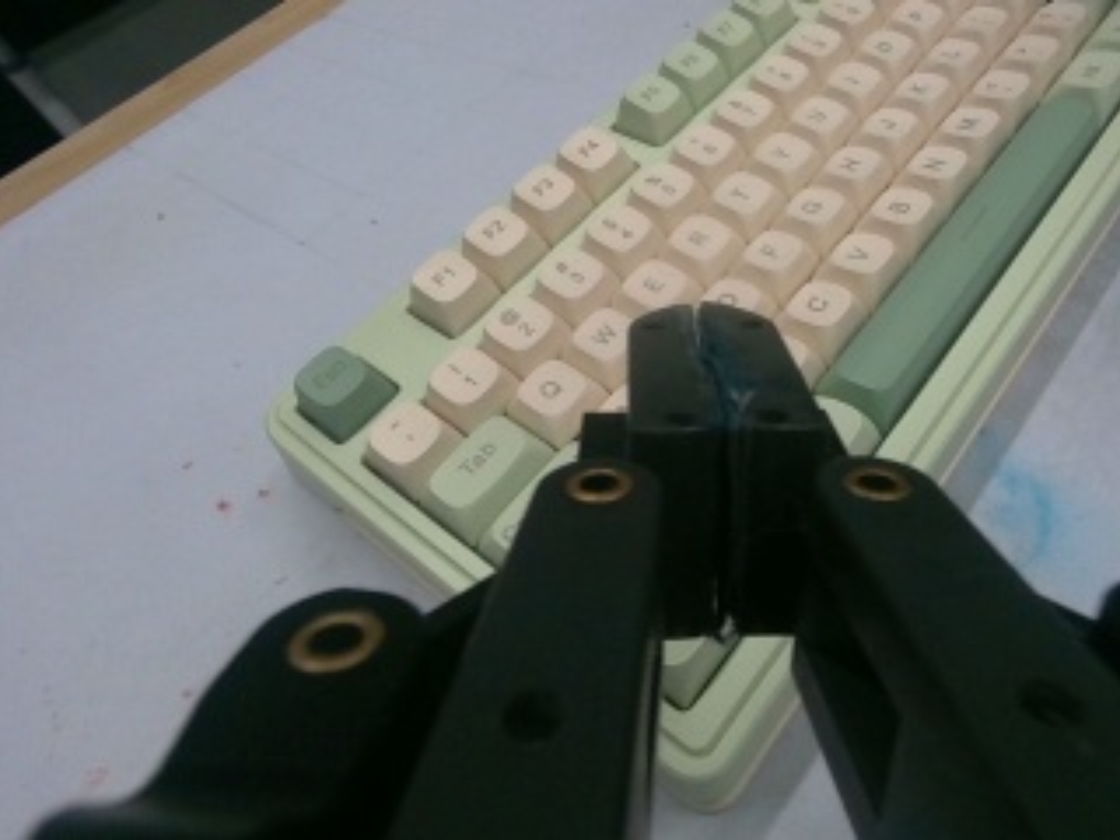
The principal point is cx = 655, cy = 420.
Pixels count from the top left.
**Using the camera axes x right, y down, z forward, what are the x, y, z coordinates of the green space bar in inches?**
2.1, -0.7, 6.6

